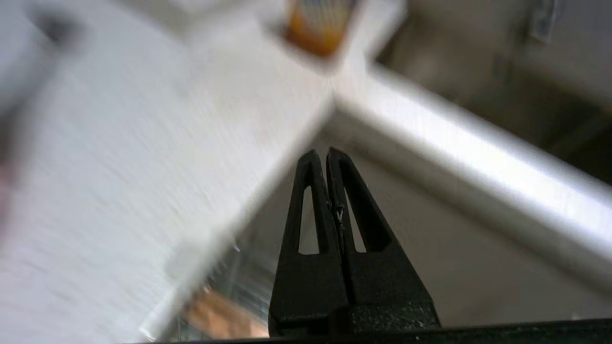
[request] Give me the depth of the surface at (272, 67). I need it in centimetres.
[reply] 28.4cm
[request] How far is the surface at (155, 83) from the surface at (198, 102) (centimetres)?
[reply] 3.8cm
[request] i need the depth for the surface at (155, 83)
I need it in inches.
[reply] 9.5in
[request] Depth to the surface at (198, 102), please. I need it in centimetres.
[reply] 23.8cm
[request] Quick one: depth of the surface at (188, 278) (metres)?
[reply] 0.165m
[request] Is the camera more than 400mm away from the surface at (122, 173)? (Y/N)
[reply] N
